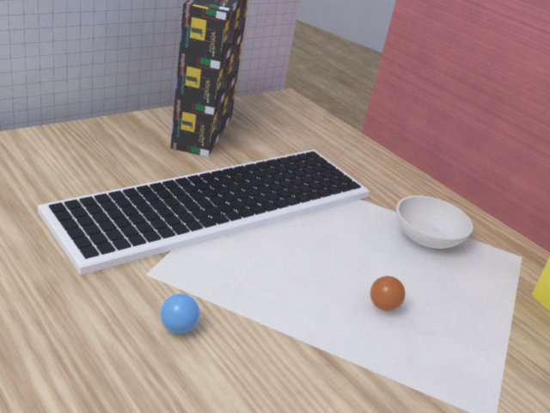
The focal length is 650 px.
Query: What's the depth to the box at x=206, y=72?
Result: 90.9 cm
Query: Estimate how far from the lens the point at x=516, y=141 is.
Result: 119.3 cm
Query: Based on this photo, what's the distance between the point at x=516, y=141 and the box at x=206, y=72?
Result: 61.1 cm
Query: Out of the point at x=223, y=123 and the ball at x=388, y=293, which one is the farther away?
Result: The point at x=223, y=123
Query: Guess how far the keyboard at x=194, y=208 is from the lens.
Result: 82.4 cm
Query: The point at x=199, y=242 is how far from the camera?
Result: 79.0 cm
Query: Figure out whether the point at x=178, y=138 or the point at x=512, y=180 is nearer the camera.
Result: The point at x=178, y=138
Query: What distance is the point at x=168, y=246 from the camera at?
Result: 76.2 cm
